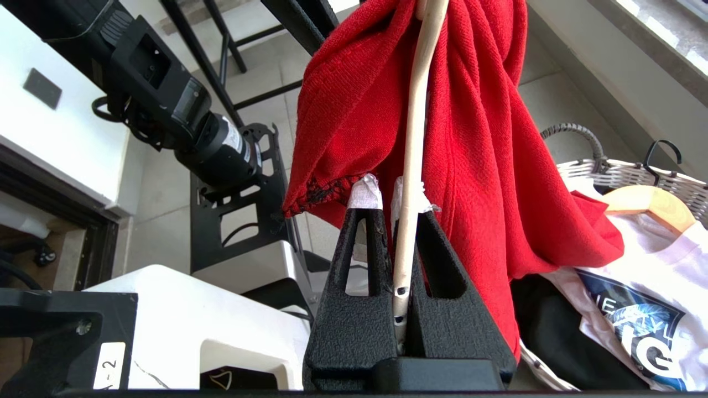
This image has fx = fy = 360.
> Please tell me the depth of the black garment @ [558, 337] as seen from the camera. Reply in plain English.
Around 463 millimeters.
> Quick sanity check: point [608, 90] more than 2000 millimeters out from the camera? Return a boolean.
false
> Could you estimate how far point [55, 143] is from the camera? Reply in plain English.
Maybe 1085 millimeters.
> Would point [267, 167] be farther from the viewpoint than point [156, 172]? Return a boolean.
false
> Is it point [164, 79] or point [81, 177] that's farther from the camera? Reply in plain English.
Point [81, 177], it's more distant.
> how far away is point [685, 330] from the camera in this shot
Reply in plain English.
Roughly 418 millimeters.
